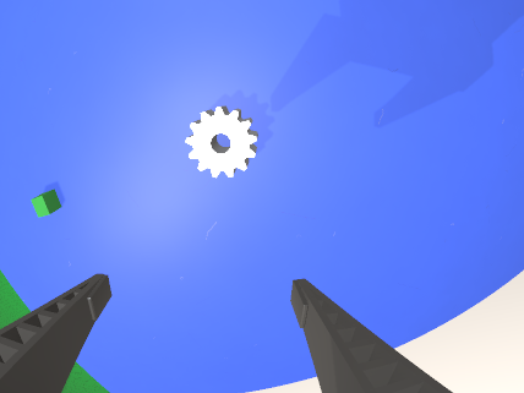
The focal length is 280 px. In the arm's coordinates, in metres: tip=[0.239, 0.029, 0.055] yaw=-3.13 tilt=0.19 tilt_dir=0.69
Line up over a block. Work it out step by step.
Block: at (45, 203)
Going straight down, the gripper lands at: (235, 187)
Offset right in the image: about -0.183 m
Offset up in the image: about -0.022 m
Image right, in the arm's axes = (cos(yaw), sin(yaw)) = (cos(-3.13), sin(-3.13)) = (-1.000, -0.012)
Image up, in the arm's axes = (-sin(yaw), cos(yaw)) = (0.012, -1.000)
Move = offset right * image right + offset up * image up = -0.183 * (-1.000, -0.012) + (-0.022) * (0.012, -1.000) = (0.183, 0.024) m
Goal = tip + move = (0.239, 0.029) + (0.183, 0.024) = (0.422, 0.053) m
Distance to move = sqrt(0.183^2 + 0.024^2) = 0.185 m
Lined up before moving (within 0.02 m)? 0.185 >= 0.02, so no
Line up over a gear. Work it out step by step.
Gear: at (214, 149)
Going straight down, the gripper lands at: (235, 187)
Offset right in the image: about -0.013 m
Offset up in the image: about 0.034 m
Image right, in the arm's axes = (cos(yaw), sin(yaw)) = (cos(-3.13), sin(-3.13)) = (-1.000, -0.012)
Image up, in the arm's axes = (-sin(yaw), cos(yaw)) = (0.012, -1.000)
Move = offset right * image right + offset up * image up = -0.013 * (-1.000, -0.012) + 0.034 * (0.012, -1.000) = (0.013, -0.034) m
Goal = tip + move = (0.239, 0.029) + (0.013, -0.034) = (0.252, -0.005) m
Distance to move = sqrt(0.013^2 + (-0.034)^2) = 0.036 m
Lined up before moving (within 0.02 m)? 0.036 >= 0.02, so no
